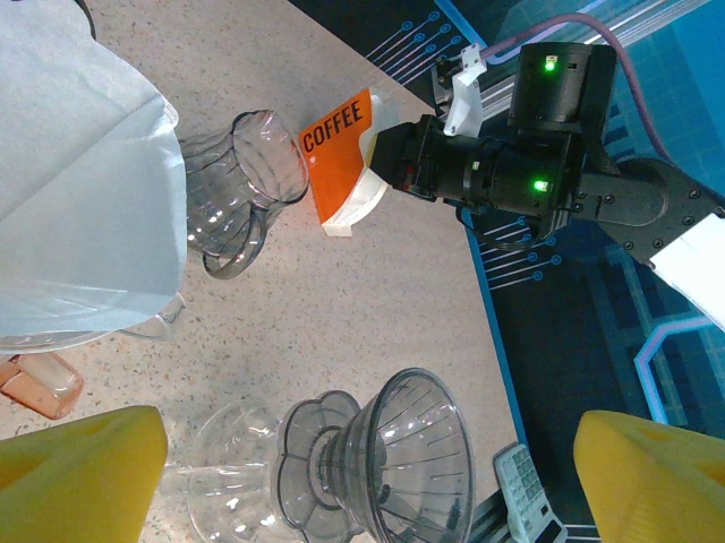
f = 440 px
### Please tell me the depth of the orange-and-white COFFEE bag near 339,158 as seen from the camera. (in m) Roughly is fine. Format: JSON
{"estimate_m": 0.48}

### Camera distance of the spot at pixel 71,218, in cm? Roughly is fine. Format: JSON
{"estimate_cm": 13}

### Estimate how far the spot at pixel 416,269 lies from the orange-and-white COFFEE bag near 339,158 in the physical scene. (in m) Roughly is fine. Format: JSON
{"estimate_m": 0.23}

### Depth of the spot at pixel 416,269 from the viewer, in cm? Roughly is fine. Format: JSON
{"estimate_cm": 65}

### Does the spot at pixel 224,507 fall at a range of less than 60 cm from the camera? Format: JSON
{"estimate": true}

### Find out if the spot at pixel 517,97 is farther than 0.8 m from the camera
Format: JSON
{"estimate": false}

